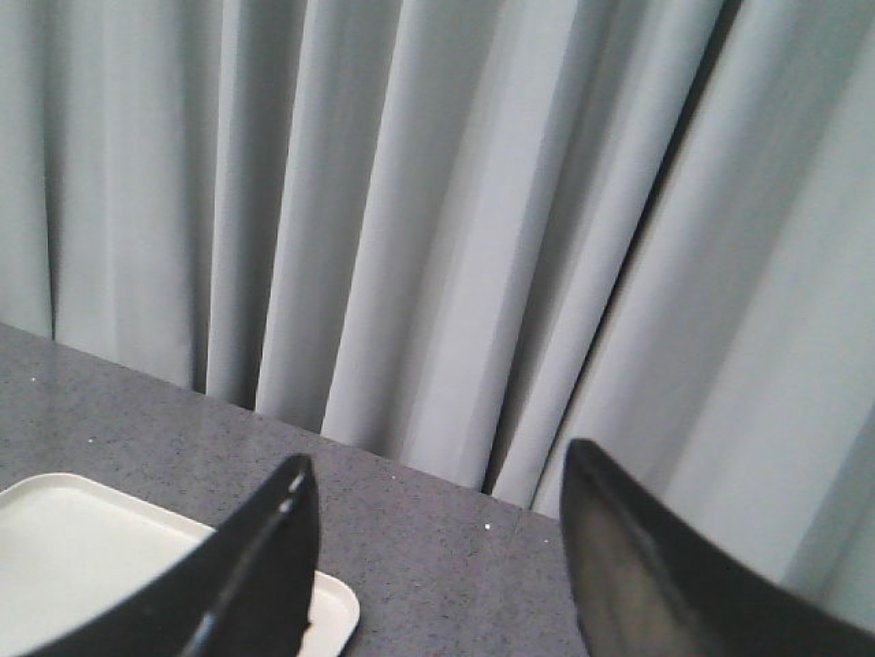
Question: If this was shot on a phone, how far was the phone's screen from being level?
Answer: 70°

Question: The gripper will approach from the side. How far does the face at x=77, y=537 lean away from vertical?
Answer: 89°

